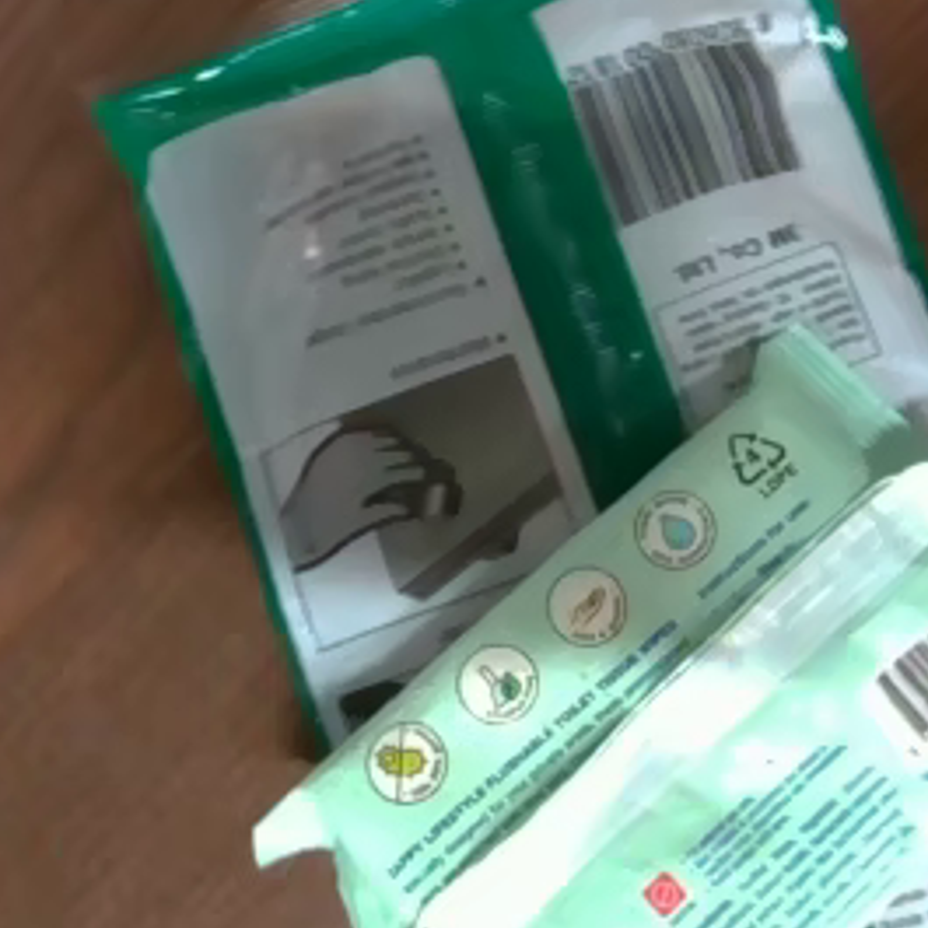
Suppose the camera faces due south. Is the barcode located at (688, 134) on the west or east side of the packet located at (506, 712)? Answer: west
Moving your eyes downward from the top of the picture, which do you hit first: the barcode located at (688, 134) or the packet located at (506, 712)? Answer: the barcode
Would someone who claims the barcode located at (688, 134) lies left of the image centre be mistaken? Answer: yes
